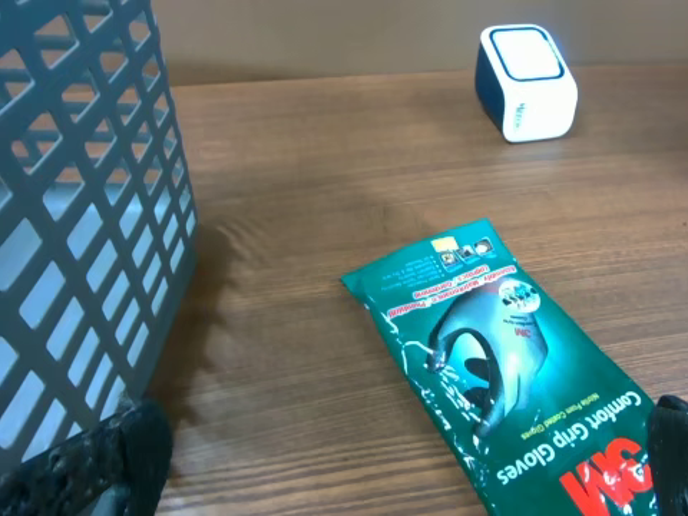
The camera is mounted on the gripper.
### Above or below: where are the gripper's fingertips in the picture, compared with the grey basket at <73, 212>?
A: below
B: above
A: below

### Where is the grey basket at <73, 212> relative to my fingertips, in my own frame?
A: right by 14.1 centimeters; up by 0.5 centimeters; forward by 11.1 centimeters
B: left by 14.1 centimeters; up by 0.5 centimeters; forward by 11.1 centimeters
B: left by 14.1 centimeters; up by 0.5 centimeters; forward by 11.1 centimeters

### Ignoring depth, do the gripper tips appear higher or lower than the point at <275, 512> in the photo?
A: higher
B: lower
A: higher

